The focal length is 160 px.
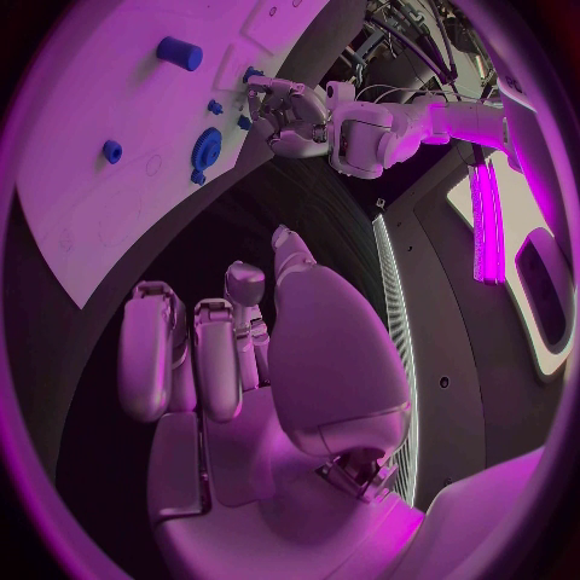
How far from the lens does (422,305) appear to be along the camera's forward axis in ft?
4.19

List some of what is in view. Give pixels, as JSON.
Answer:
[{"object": "board", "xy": [85, 183]}]

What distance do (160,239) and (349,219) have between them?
2.20m

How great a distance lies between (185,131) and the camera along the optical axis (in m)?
0.15

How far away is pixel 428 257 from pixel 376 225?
1352 millimetres

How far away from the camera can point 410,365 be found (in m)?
1.12

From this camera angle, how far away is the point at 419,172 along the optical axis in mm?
1924

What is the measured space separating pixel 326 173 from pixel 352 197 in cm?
64.7

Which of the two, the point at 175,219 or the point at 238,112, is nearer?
the point at 238,112

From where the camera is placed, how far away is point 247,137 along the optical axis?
0.33m

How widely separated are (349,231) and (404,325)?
1.07 m

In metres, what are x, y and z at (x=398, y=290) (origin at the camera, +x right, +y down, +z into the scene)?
(1.297, 0.008, 1.623)

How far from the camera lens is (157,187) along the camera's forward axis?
16.6 centimetres

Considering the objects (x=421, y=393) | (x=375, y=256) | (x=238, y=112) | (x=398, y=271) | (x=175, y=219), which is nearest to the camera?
(x=238, y=112)

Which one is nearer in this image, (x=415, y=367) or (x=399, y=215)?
(x=415, y=367)

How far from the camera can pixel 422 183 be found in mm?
1860

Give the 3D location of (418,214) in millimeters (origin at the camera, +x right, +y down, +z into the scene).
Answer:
(1864, -846, 1747)

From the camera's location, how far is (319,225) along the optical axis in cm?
146.1
